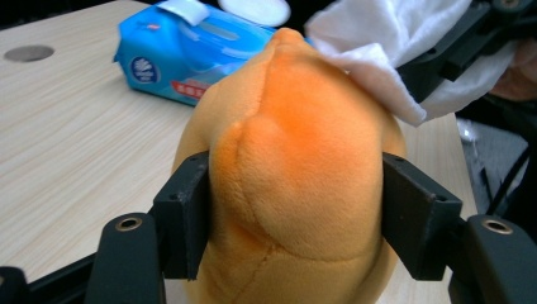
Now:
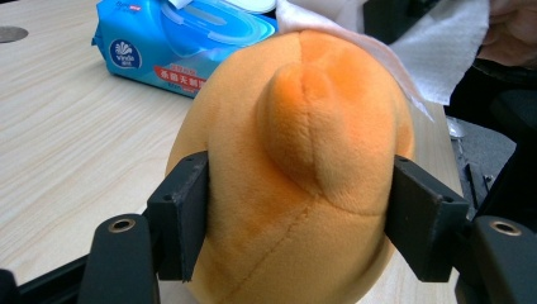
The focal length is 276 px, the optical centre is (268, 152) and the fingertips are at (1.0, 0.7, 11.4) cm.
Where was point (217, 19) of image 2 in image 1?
[230, 34]
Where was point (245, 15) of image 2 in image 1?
[257, 29]
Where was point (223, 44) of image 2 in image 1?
[237, 59]
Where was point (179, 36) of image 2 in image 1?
[194, 52]
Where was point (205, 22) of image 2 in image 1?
[219, 37]
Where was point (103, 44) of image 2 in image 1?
[124, 61]
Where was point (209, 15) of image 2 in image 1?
[223, 31]
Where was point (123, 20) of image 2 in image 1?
[143, 39]
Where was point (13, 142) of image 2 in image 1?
[45, 155]
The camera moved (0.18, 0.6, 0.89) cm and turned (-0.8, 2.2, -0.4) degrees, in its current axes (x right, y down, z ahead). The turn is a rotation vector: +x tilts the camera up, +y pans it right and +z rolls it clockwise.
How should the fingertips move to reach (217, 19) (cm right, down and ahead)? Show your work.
In image 1: (230, 34)
Lens distortion: small
With the camera's turn undone = (230, 34) rotated by (0.8, -2.2, 0.4) degrees = (220, 28)
Parallax in y = 28 − 19 = 9 px, too small to triangulate
Depth ≈ 27.3 cm
Right of the camera = (x − centre x) × depth / focal length = (217 − 268) × 27.3 / 276 = -5.0 cm
Down from the camera = (y − centre y) × depth / focal length = (19 − 152) × 27.3 / 276 = -13.2 cm
From the fingertips = (right, down, depth) − fingertips = (-5.0, -13.2, 27.3) − (1.0, 0.7, 11.4) = (-6.0, -13.9, 15.9) cm
Is that point where the fingertips would close? no
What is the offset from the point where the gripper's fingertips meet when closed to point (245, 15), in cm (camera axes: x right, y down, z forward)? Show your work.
In image 1: (257, 29)
Lens distortion: small
With the camera's turn undone = (257, 29) rotated by (0.8, -2.2, 0.4) degrees = (247, 24)
Parallax in y = 24 − 15 = 9 px, too small to triangulate
Depth ≈ 29.7 cm
Right of the camera = (x − centre x) × depth / focal length = (245 − 268) × 29.7 / 276 = -2.5 cm
Down from the camera = (y − centre y) × depth / focal length = (15 − 152) × 29.7 / 276 = -14.7 cm
From the fingertips = (right, down, depth) − fingertips = (-2.5, -14.7, 29.7) − (1.0, 0.7, 11.4) = (-3.5, -15.4, 18.3) cm
Is that point where the fingertips would close? no
